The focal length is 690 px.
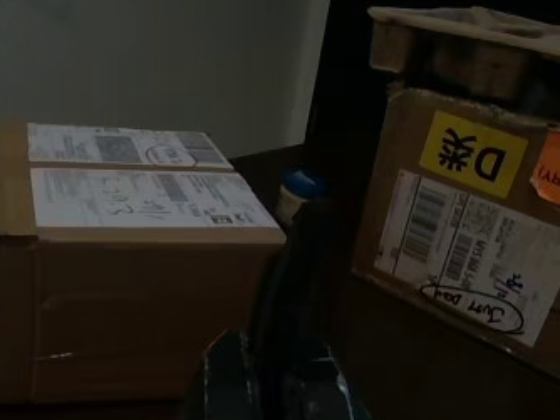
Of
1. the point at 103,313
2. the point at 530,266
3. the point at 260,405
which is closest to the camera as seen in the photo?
the point at 260,405

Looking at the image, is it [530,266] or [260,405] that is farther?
[530,266]

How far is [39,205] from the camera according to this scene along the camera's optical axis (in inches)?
15.81

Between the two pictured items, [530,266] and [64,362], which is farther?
[530,266]

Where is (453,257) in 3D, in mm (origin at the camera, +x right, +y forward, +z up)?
(144, 589, -40)

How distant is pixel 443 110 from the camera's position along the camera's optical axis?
577 mm

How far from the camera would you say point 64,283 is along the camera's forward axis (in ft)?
1.234

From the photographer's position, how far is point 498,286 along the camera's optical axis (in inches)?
22.44

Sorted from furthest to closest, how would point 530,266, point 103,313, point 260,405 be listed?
1. point 530,266
2. point 103,313
3. point 260,405

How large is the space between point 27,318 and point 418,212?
35.0cm

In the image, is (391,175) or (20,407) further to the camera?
(391,175)

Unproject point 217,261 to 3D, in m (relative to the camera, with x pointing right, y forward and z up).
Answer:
(-0.037, 0.403, -0.030)

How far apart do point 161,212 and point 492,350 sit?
1.019 feet

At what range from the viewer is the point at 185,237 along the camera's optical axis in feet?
1.299

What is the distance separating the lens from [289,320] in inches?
3.53

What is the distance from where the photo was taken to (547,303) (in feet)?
1.798

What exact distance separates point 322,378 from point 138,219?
335 mm

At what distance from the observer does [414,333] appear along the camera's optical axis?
578mm

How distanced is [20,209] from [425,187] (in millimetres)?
341

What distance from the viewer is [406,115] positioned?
0.595 m

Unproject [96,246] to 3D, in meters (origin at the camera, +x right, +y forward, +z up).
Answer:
(-0.102, 0.374, -0.020)

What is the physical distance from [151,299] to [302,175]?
34.2 centimetres

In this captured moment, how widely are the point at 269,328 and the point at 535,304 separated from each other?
50.8cm
